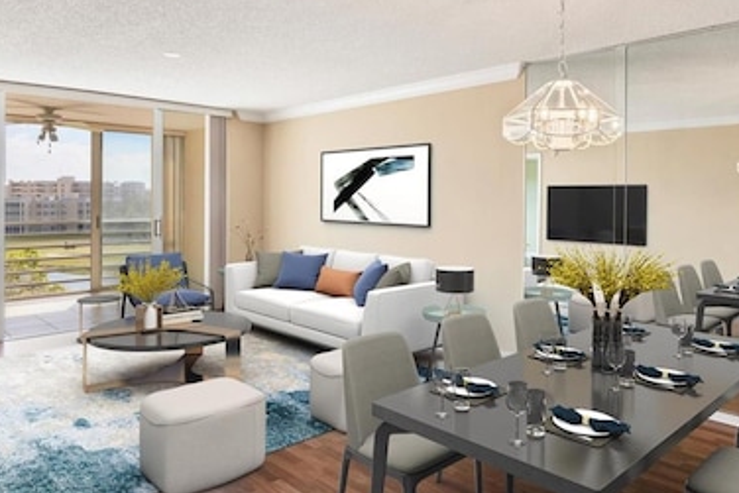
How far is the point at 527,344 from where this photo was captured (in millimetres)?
3262

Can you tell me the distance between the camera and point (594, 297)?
2.59m

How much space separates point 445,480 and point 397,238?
331cm

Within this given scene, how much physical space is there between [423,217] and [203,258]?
3.33 m

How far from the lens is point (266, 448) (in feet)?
11.3

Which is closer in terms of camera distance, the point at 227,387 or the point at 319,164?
the point at 227,387

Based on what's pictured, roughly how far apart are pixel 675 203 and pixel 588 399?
2491mm

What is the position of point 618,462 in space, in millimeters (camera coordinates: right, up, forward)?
(714, -612, 1684)

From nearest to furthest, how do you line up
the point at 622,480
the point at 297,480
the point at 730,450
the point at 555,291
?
the point at 622,480, the point at 730,450, the point at 297,480, the point at 555,291

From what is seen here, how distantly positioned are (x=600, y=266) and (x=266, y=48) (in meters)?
3.08

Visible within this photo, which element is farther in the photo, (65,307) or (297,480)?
(65,307)

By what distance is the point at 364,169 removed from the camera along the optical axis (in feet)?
21.1

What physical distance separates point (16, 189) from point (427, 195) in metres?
4.41

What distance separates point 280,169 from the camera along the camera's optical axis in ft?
25.5

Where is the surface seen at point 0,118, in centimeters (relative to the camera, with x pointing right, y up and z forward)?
(-364, 129, 591)

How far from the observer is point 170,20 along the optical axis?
3.77m

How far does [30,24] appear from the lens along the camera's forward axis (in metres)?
3.87

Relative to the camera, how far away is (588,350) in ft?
9.69

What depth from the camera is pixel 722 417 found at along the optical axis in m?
3.86

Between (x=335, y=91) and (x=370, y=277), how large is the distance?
2.08 m

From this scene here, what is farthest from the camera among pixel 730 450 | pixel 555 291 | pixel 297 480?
pixel 555 291

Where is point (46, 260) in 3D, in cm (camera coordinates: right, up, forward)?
(-388, -14, 727)

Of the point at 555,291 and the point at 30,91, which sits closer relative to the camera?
the point at 555,291
